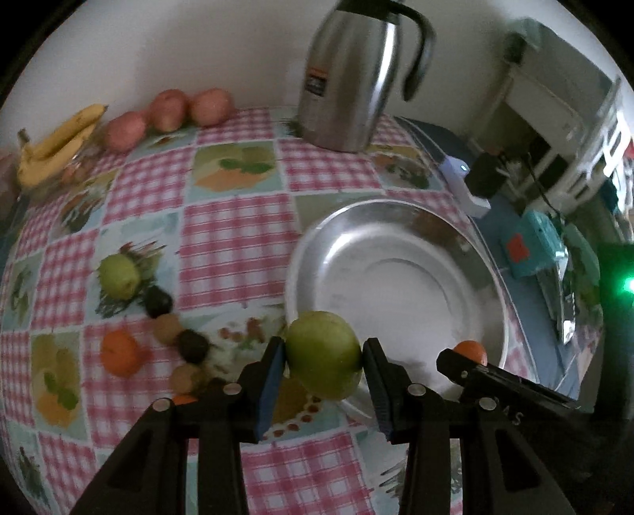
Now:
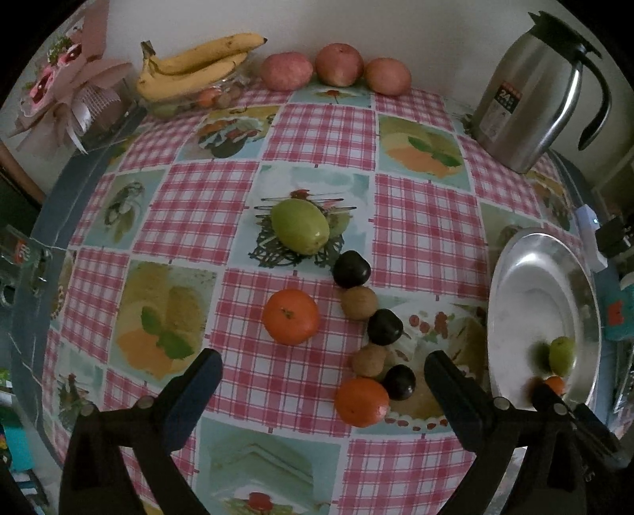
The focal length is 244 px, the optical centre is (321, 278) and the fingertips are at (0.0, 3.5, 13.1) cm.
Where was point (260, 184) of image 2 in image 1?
[100, 247]
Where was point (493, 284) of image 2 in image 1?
[289, 275]
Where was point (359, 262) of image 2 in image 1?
[157, 295]
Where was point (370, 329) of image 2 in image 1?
[182, 351]
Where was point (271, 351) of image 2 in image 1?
[121, 387]
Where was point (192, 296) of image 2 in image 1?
[69, 356]
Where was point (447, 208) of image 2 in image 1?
[255, 215]
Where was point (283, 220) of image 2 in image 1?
[105, 276]
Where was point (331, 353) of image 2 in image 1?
[160, 379]
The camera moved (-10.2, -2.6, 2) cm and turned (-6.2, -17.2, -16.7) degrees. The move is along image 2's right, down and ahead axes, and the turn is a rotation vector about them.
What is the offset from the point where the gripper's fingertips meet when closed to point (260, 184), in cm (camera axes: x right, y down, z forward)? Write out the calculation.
Same point in image 1: (100, 247)
Lens distortion: too large to triangulate
Depth by eye ≈ 22.6 cm
Right of the camera ≈ -6.1 cm
Down from the camera ≈ -9.5 cm
Offset = (right, down, depth) − fingertips = (-6.1, -9.5, 22.6) − (0.0, 3.5, 13.1) = (-6.1, -13.0, 9.5) cm
Between the fingers? no
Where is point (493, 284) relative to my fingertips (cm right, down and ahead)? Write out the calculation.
Same point in image 1: (289, 275)
Lens distortion: too large to triangulate
Depth by eye ≈ 16.2 cm
Right of the camera ≈ 14.0 cm
Down from the camera ≈ 0.4 cm
Offset = (right, down, depth) − fingertips = (14.0, 0.4, 16.2) − (0.0, 3.5, 13.1) = (14.0, -3.1, 3.1) cm
Between the fingers? no
